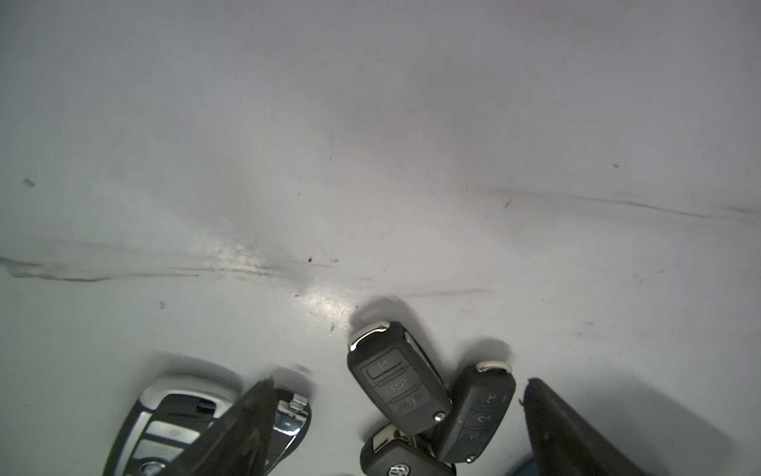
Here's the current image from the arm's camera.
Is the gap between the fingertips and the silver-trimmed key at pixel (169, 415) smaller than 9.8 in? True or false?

True.

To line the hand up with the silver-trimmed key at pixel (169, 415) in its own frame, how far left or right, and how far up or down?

Left by 3.9 in / down by 1.3 in.

